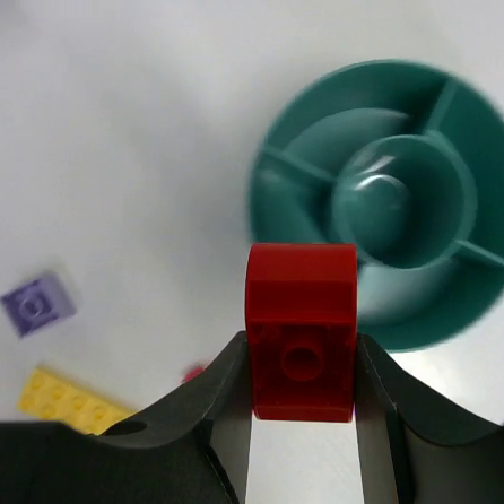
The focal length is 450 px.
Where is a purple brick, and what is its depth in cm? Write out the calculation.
Position in the image: (38, 304)
Edge pixels: (26, 284), (47, 324)
Size in pixels = √((47 - 26)² + (324 - 284)²) = 45 px
True size ≈ 3.0 cm
Distance = focal length · true size / size in pixels = 450 · 3.0 / 45 = 30.0 cm
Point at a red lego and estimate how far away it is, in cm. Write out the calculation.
Position in the image: (300, 285)
Edge pixels: (301, 244), (301, 419)
Size in pixels = 419 - 244 = 175 px
True size ≈ 5.4 cm
Distance = focal length · true size / size in pixels = 450 · 5.4 / 175 = 13.9 cm
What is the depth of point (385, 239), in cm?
29.5
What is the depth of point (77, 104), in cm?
30.4
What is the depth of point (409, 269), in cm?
20.1
